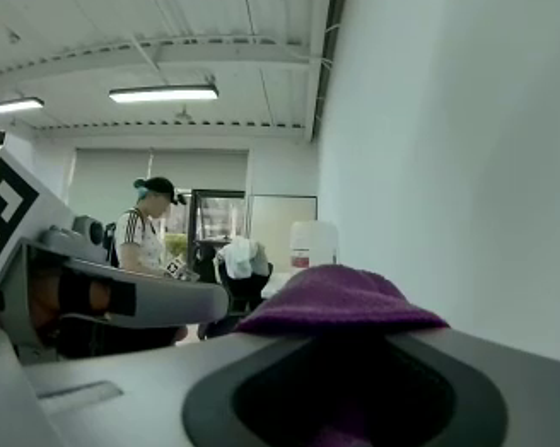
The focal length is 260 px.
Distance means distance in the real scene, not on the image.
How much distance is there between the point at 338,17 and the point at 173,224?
12.759 feet

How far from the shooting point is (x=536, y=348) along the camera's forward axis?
0.469 ft

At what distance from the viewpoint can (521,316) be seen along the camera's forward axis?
165 millimetres

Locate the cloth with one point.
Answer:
(326, 299)

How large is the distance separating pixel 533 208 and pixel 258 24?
2.27 meters

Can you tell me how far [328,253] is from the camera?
1.39m

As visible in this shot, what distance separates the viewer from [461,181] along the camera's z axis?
0.867 feet

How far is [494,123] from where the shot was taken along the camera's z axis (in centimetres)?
19.1

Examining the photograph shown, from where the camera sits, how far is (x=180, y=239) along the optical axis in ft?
14.40

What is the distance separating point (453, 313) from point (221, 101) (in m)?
3.49

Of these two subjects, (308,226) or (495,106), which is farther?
(308,226)

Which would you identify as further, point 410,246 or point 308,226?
point 308,226

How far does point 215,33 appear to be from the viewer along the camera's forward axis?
189.6 centimetres

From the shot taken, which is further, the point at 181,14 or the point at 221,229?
the point at 221,229

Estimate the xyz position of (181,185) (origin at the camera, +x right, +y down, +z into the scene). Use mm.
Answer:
(-1625, -597, 4343)

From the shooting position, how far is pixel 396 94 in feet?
1.60

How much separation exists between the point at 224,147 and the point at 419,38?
3.95 meters

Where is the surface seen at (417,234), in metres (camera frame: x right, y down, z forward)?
(0.240, 0.025, 0.414)
